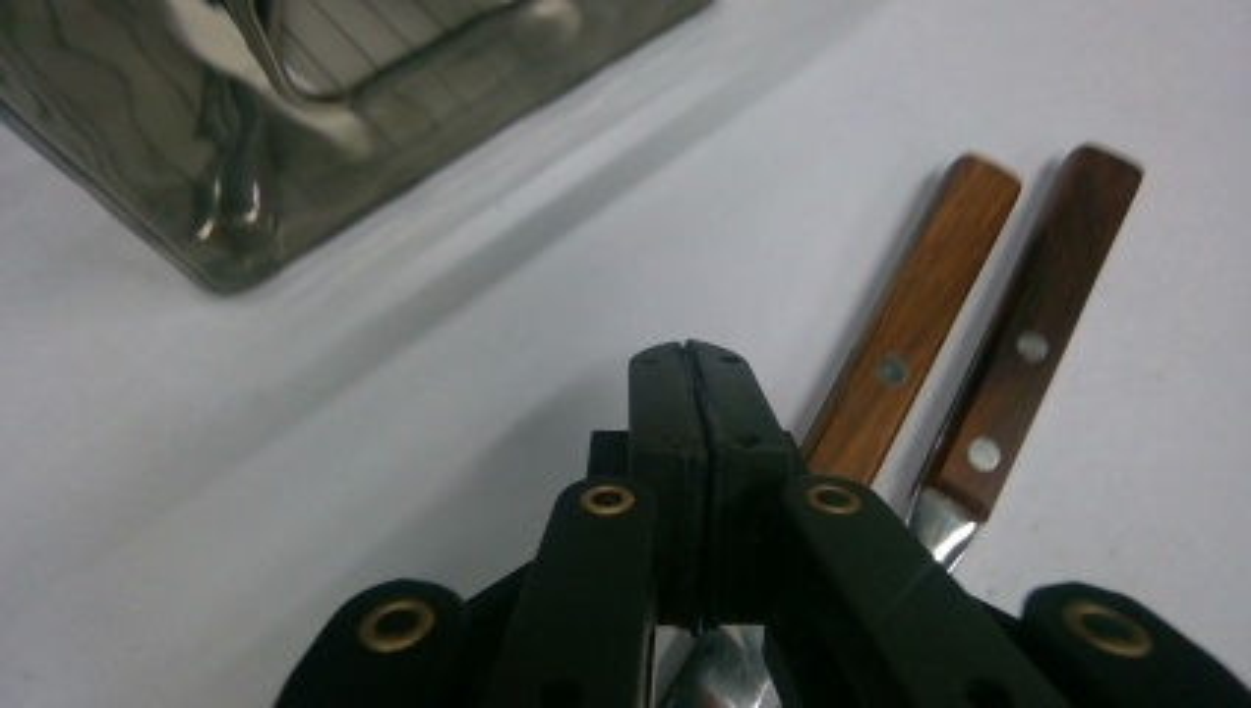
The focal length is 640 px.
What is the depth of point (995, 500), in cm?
11.7
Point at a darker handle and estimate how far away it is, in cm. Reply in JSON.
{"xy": [972, 461], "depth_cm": 11.8}
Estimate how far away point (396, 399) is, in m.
0.129
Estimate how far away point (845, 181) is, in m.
0.153
